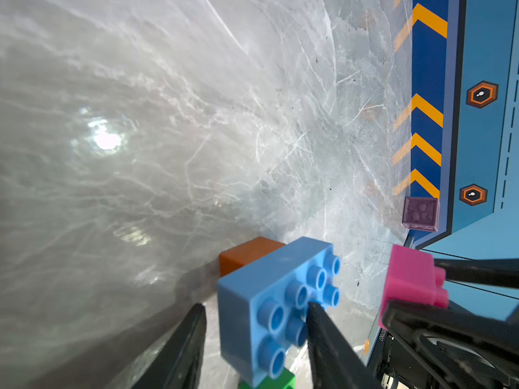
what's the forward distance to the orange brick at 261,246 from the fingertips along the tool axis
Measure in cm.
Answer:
About 3.1 cm, forward only.
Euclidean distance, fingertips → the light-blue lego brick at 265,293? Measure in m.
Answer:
It's 0.023 m.
